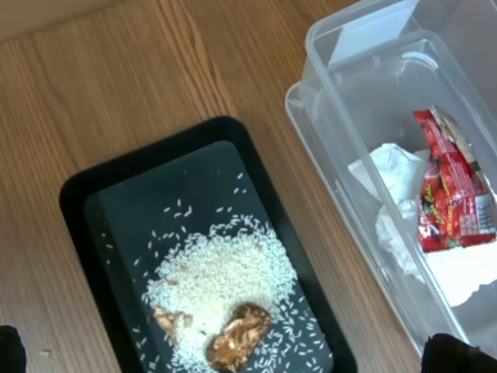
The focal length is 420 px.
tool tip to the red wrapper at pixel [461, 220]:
33.1 centimeters
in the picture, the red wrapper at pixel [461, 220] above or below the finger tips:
above
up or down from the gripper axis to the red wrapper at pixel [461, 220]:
down
